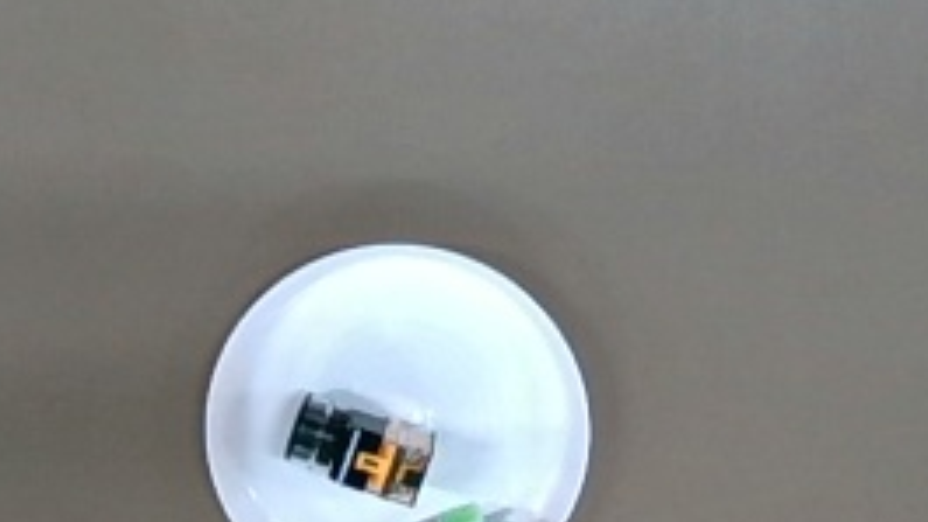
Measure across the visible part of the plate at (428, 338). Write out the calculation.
Physical size ≈ 18.4 cm
Edge pixels: (208, 430), (590, 430)
Apparent size = 590 − 208 = 382 px
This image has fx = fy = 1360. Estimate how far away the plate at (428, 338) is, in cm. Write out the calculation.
Distance = focal length × physical size / apparent size = 1360 × 18.4 / 382 = 65.5 cm
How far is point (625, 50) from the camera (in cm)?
63.9
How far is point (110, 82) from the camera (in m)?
0.644
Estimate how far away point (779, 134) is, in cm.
64.4
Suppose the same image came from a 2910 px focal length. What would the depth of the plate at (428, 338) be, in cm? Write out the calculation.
Distance = focal length × physical size / apparent size = 2910 × 18.4 / 382 = 140.2 cm
